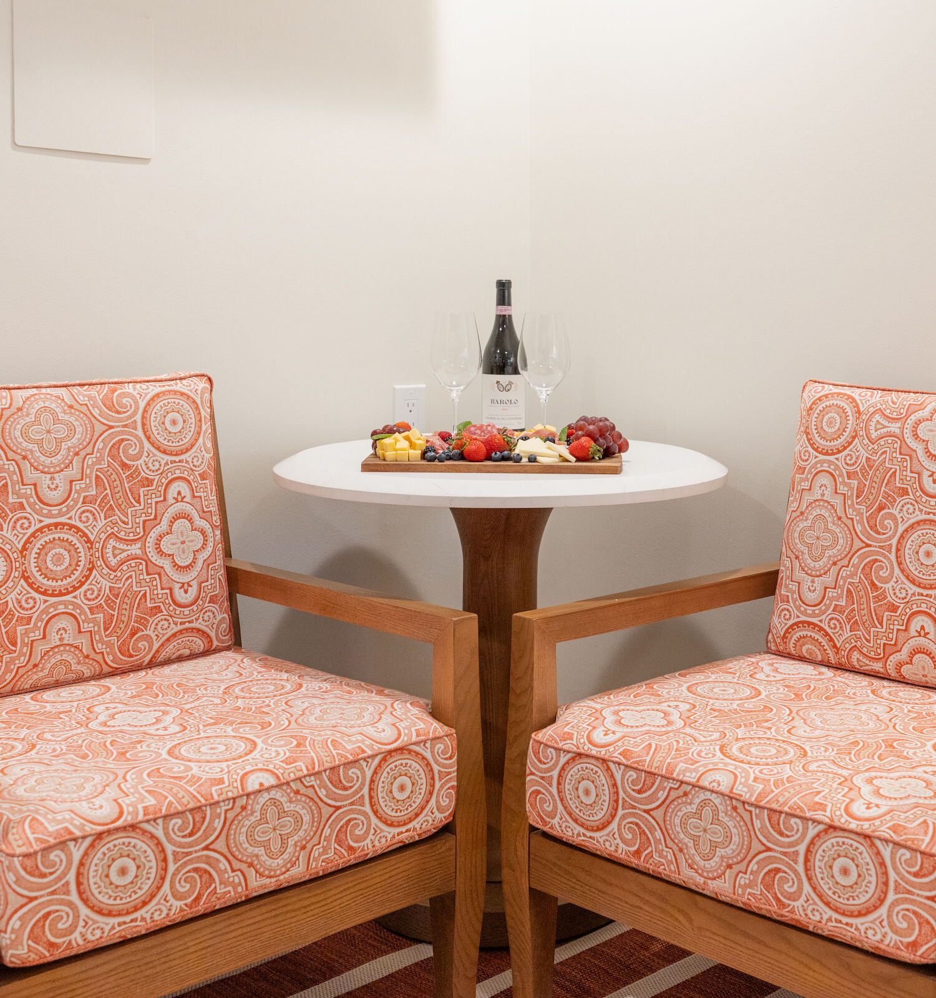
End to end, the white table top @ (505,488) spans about 0.73 meters.
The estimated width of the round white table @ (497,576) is 0.76 meters.
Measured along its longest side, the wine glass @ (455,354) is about 0.22 meters.
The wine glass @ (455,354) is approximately 0.09 meters in width.
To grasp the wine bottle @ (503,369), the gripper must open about 0.07 meters.
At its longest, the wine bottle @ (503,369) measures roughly 0.27 meters.
